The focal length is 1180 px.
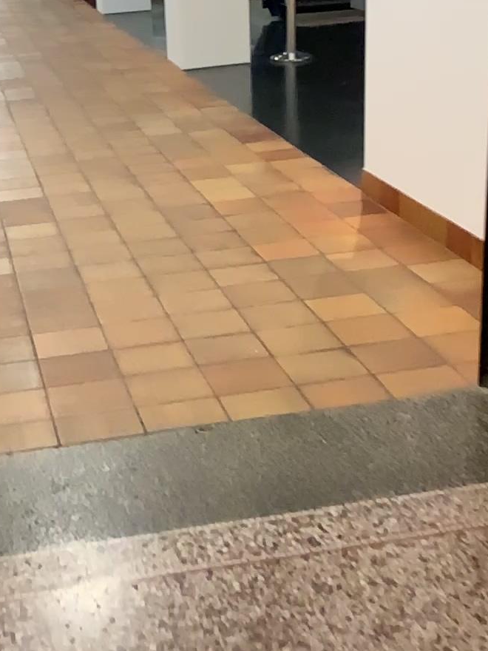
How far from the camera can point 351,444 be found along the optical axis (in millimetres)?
3298

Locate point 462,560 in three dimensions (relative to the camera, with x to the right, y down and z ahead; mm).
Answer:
(493, 532, 2736)

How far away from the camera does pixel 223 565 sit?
2736 millimetres

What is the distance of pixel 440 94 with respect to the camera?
15.7 ft

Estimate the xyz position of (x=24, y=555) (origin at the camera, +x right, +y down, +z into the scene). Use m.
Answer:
(-0.52, 0.54, 2.79)

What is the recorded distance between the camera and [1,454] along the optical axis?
3.26m

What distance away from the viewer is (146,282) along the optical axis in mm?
4564

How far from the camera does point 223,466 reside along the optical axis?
3.18 metres

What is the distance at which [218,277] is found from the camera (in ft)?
15.1

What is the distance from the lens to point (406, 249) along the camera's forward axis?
4832 mm

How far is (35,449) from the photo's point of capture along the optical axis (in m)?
3.29
